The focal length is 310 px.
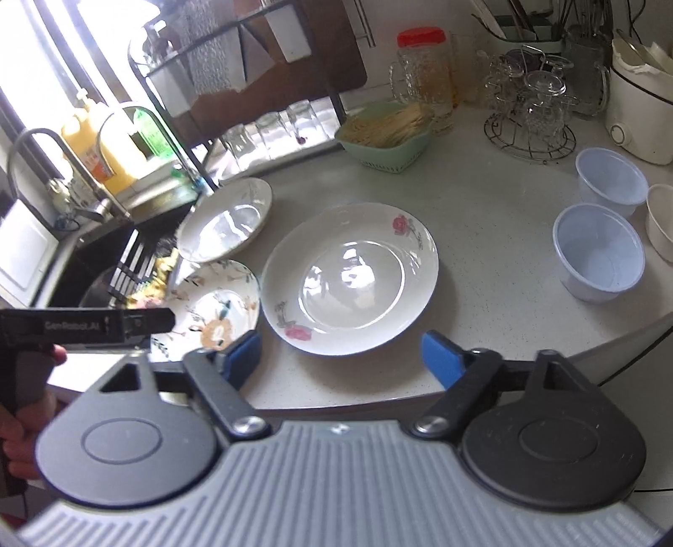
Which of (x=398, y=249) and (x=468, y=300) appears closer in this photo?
(x=468, y=300)

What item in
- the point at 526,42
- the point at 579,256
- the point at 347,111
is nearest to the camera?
the point at 579,256

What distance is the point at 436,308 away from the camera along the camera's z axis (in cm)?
31.4

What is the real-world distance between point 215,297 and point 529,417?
42.5 cm

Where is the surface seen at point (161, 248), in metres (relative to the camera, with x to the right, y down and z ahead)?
(-0.425, -0.028, 0.648)

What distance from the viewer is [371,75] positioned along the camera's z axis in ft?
1.86

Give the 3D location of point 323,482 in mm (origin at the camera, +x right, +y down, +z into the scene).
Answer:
(-3, 36, 41)

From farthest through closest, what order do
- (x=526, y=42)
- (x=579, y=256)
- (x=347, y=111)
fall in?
(x=347, y=111), (x=526, y=42), (x=579, y=256)

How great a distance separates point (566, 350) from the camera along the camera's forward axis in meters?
0.24

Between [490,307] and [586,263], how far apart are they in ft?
0.46

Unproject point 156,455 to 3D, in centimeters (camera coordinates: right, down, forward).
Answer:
(-3.3, 3.5, 4.1)

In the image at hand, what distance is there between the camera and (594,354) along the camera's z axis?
0.746 feet

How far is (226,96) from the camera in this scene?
1.666ft

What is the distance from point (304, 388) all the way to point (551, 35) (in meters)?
0.77

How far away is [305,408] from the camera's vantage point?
29.0 cm

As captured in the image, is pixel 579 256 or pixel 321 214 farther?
pixel 321 214

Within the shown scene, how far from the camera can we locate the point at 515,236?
0.34m

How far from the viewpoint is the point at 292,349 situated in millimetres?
337

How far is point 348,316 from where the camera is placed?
33.7 centimetres

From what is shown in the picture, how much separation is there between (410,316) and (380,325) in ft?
0.13

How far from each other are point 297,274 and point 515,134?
425 millimetres

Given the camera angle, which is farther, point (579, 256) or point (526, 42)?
point (526, 42)

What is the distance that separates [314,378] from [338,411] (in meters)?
0.04
